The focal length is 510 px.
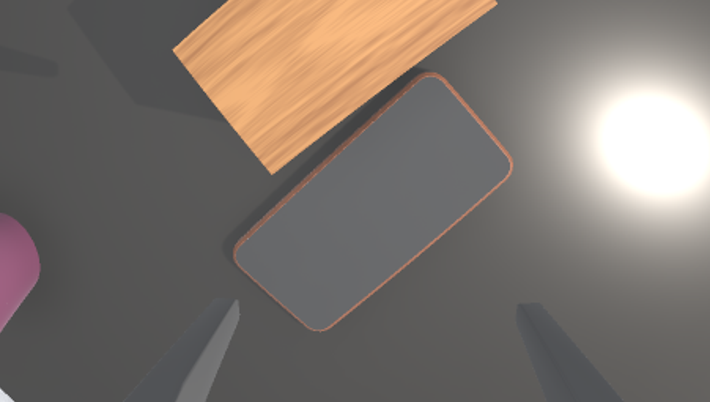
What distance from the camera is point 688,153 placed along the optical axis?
252mm

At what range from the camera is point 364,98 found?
6.89 inches

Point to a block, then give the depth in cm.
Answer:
(334,22), 16.6 cm

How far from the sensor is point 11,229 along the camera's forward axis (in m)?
0.26

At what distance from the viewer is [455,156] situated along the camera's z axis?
0.24 m

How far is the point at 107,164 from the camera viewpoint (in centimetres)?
25.7

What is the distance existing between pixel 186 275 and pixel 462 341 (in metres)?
0.17

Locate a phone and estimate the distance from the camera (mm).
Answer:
[375, 204], 254 mm

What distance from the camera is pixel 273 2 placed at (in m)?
0.16

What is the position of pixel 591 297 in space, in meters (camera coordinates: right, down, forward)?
(0.143, 0.061, 0.282)

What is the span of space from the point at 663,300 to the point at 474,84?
19.4 centimetres

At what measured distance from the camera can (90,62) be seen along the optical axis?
23.9cm

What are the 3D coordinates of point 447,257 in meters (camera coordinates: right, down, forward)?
(0.050, 0.031, 0.272)

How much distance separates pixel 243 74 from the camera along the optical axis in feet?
0.57
